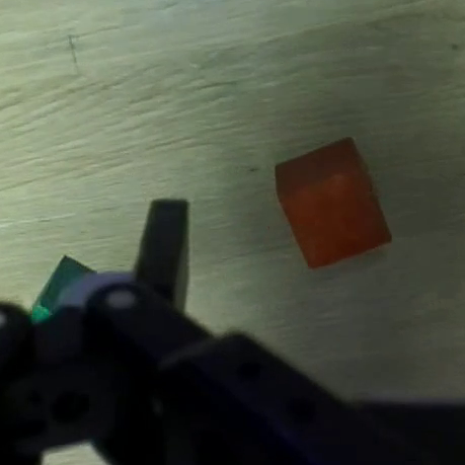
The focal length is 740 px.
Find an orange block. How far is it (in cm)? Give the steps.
Location: (323, 179)
Opposite edges: (310, 152), (351, 256)
Size in pixels = sqrt((351 - 310)^2 + (256 - 152)^2) = 112 px
Actual size ≈ 5.1 cm
Depth = focal length * actual size / size in pixels = 740 * 5.1 / 112 = 33.7 cm
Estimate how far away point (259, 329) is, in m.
0.382
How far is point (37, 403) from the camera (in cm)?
11.3
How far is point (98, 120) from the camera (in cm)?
34.7
